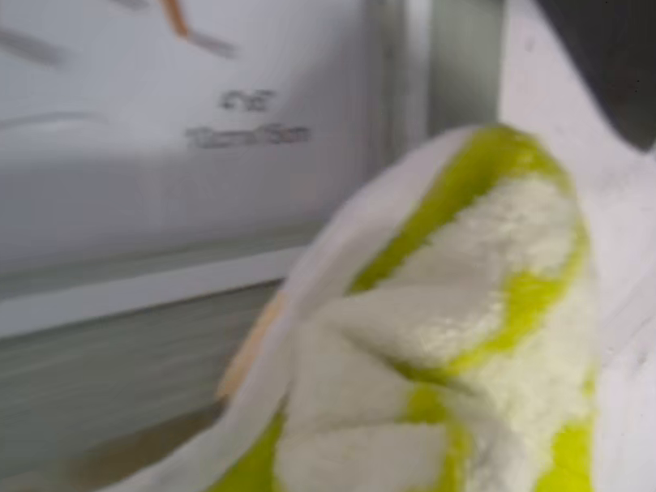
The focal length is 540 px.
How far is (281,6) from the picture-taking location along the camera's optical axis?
0.334 ft

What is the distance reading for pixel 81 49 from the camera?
0.292ft

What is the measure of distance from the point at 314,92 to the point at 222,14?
2.0 cm

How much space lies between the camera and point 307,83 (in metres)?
0.11

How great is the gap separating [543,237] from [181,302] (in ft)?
0.21

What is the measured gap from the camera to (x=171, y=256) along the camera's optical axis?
0.10 meters

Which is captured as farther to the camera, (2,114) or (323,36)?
(323,36)

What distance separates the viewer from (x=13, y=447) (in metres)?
0.09

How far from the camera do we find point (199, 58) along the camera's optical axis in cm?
9.7

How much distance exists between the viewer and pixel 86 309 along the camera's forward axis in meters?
0.10

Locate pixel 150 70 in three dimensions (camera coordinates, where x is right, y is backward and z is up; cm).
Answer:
(-2.7, -9.4, 2.5)

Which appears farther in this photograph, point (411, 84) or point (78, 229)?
point (411, 84)

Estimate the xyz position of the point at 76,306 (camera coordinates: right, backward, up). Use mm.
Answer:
(-41, -95, -10)

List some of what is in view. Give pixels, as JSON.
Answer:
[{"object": "cloth", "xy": [458, 425]}]

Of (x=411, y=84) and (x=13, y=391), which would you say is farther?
(x=411, y=84)

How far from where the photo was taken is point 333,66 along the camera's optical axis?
108 mm
